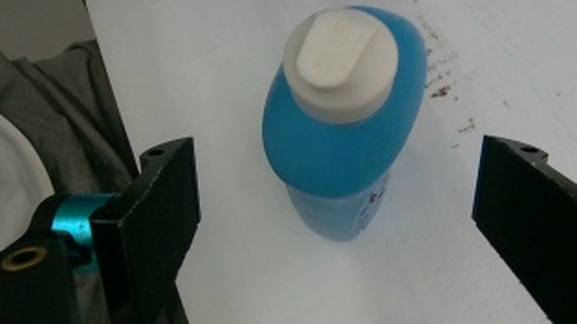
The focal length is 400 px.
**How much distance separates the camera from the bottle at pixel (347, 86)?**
~10.4 cm

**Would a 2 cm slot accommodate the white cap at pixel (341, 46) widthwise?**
no

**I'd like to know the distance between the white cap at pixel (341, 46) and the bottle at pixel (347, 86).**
~1.1 cm

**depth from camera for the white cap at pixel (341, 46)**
~10.4 cm

